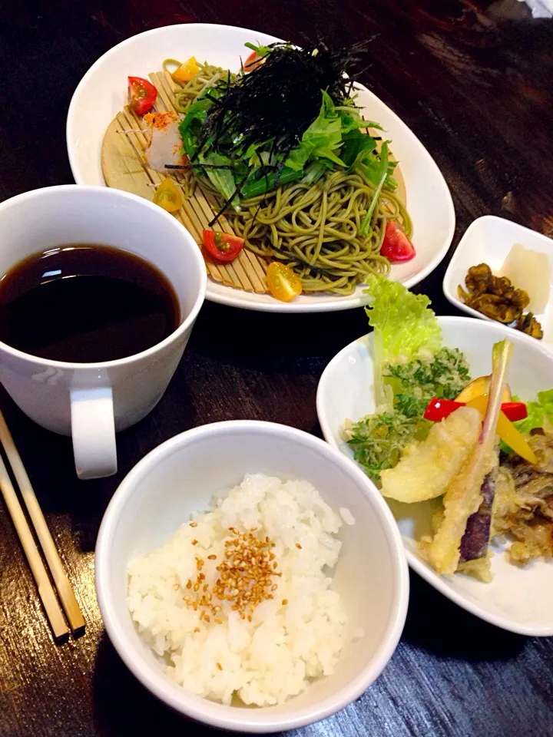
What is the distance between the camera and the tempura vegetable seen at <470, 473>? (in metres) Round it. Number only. 0.35
